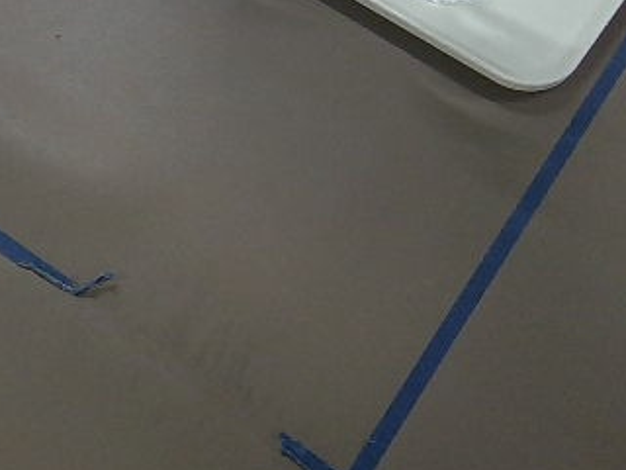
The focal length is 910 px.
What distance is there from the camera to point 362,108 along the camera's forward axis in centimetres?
52.2

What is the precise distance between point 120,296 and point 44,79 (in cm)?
14.5

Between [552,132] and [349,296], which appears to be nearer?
[349,296]

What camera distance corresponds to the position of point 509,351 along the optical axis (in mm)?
467

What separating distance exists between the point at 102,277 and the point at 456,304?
184 mm

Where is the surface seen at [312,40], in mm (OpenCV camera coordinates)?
(-1, -116, 540)

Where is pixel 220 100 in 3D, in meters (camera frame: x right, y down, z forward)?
(-0.054, -0.077, 0.519)

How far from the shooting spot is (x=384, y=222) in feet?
1.617

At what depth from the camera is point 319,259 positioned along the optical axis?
48.2cm

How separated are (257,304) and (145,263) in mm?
63

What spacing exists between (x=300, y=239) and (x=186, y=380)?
0.314ft

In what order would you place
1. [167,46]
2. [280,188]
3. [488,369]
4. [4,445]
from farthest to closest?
1. [167,46]
2. [280,188]
3. [488,369]
4. [4,445]

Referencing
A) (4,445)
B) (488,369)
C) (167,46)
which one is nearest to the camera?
(4,445)

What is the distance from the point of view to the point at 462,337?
46.9cm

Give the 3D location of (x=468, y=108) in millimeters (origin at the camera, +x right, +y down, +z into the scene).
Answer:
(89, -73, 526)

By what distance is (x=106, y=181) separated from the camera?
1.618ft

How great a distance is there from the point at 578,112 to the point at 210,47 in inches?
8.51

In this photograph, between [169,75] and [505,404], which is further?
[169,75]

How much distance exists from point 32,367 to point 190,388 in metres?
0.080

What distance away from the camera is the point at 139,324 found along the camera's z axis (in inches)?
18.16

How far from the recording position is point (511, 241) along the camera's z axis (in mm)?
492

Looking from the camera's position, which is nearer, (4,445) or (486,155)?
(4,445)

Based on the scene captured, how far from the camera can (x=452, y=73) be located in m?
0.535
